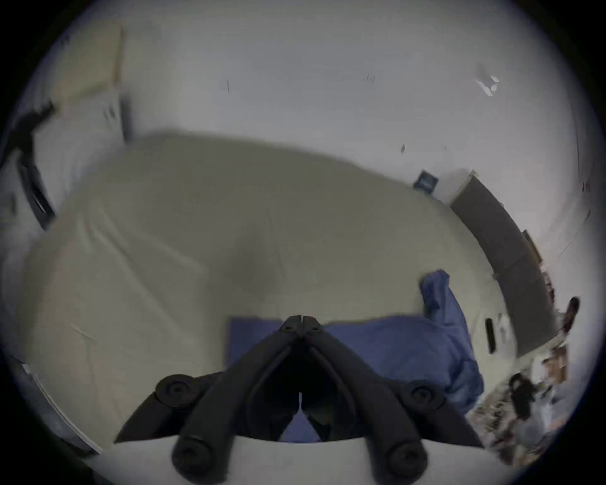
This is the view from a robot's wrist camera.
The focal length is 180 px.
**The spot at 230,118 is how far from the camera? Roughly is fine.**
Estimated at 68 centimeters.

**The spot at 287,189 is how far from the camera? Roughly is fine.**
Estimated at 50 centimeters.

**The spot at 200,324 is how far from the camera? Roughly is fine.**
Estimated at 23 centimeters.

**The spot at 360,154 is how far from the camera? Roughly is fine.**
Estimated at 86 centimeters.

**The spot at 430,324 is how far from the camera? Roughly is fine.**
Estimated at 35 centimeters.

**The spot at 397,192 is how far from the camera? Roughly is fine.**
Estimated at 77 centimeters.

